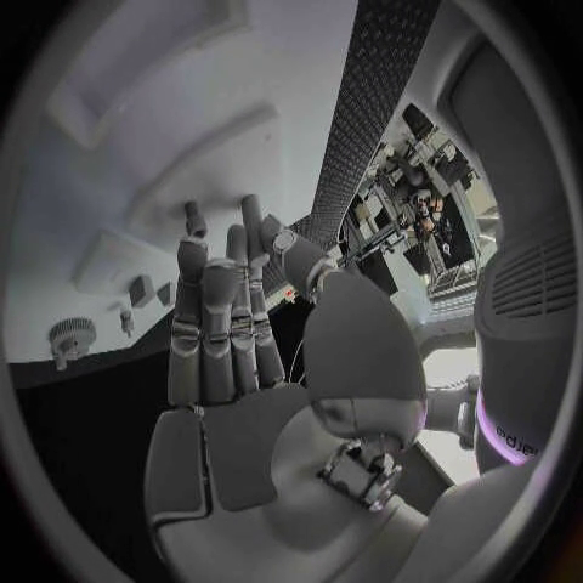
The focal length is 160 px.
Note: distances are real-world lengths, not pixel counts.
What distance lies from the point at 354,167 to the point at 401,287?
3632mm

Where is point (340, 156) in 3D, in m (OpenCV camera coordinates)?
(0.060, -0.121, 0.153)

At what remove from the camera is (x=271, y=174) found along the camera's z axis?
0.121 m

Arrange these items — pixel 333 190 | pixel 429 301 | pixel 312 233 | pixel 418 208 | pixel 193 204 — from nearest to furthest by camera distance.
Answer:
pixel 193 204 < pixel 333 190 < pixel 312 233 < pixel 418 208 < pixel 429 301

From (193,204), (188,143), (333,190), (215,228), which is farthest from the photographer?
(333,190)

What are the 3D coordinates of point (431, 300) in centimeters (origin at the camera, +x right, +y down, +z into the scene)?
(315.4, 17.6, 272.3)

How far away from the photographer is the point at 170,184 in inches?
2.83

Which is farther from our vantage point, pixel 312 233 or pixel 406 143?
pixel 406 143

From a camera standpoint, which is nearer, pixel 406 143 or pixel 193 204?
pixel 193 204

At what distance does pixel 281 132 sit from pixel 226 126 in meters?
0.040

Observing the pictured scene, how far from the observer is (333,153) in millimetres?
144

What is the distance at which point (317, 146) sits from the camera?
121 mm

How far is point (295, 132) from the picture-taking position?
0.097 m

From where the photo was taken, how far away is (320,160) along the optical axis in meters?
0.141

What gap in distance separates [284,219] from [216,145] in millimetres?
142

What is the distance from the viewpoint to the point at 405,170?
5.181ft

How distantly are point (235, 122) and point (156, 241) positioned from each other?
0.089 meters

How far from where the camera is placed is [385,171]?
1.882 metres

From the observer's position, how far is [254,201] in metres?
0.121

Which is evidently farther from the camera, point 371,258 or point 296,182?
point 371,258

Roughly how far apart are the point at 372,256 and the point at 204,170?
4.281 ft

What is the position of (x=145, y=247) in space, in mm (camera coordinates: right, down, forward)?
(-109, -27, 94)

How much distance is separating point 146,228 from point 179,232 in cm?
2.7
